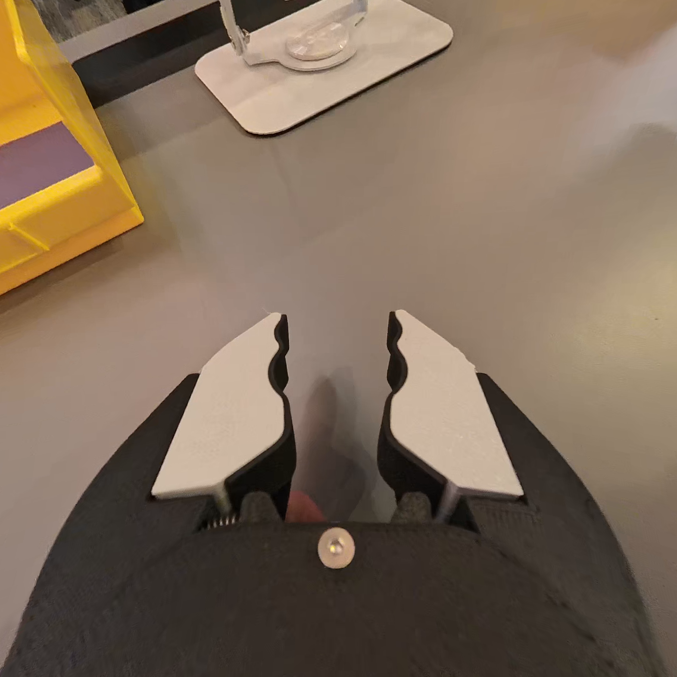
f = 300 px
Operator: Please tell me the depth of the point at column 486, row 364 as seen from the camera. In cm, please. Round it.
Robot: 16 cm
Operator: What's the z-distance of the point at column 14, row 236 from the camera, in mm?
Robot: 182 mm
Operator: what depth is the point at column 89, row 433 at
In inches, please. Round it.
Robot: 7 in
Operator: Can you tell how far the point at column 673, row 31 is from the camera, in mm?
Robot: 258 mm
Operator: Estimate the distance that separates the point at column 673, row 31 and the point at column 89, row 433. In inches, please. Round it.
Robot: 21 in
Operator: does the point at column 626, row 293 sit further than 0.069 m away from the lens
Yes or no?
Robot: Yes
